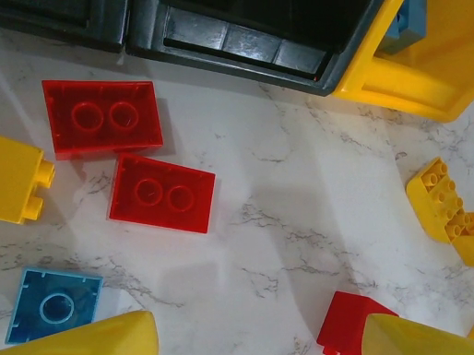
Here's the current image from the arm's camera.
Moving the yellow container at x=431, y=81 the greatest distance sideways to touch a side border, which border, left or right, would it touch? left
If you rotated this photo by 180 degrees, would the blue lego at x=56, y=301 be the higher of the two, compared with the red lego at x=97, y=118? yes
Which vertical rule-of-thirds line is the yellow lego at x=5, y=170 farther from: left or right? right
To back away from the yellow container at x=431, y=81, should the gripper move toward the left or right side of the image? left
If the blue lego at x=56, y=301 were slid sideways to the farther side edge of the photo, which edge would it reach, right or left? right
